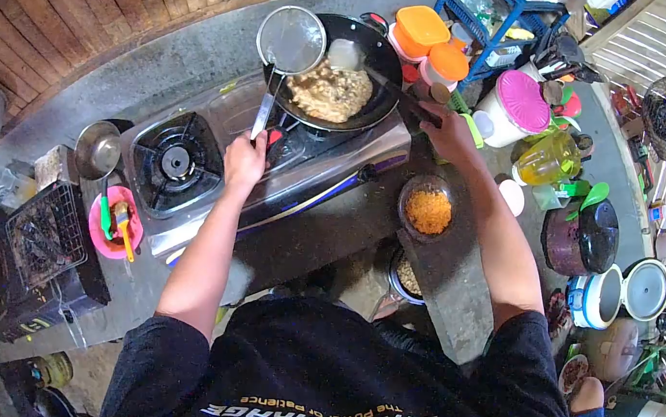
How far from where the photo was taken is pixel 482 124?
78.2 centimetres

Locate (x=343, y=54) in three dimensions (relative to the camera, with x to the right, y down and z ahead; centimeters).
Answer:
(2.7, -36.2, 63.8)

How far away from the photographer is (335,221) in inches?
32.07

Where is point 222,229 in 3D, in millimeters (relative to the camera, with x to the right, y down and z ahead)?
(-157, 32, 402)

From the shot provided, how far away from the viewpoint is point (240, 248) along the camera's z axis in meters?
0.714

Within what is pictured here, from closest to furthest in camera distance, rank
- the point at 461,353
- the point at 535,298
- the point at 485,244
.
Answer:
the point at 535,298 → the point at 485,244 → the point at 461,353

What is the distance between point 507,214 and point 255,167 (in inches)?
16.03

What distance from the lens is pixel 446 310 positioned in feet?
2.674

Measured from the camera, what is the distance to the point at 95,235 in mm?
658

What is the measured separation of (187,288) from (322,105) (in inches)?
19.61

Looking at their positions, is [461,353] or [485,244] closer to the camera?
[485,244]

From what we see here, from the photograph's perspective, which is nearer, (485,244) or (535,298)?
(535,298)

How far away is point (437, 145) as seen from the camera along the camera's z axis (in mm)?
464

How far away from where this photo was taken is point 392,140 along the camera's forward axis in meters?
0.743

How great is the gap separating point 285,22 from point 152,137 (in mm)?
439

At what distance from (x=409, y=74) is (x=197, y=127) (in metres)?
0.610

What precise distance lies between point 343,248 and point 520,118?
65.2cm

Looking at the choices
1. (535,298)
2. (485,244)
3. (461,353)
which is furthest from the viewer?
(461,353)

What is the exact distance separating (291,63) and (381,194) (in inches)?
17.47

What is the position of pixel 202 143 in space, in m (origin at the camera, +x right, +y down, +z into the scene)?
(-0.313, -0.154, 0.656)

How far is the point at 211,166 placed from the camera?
2.165 ft

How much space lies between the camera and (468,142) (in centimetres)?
43.3
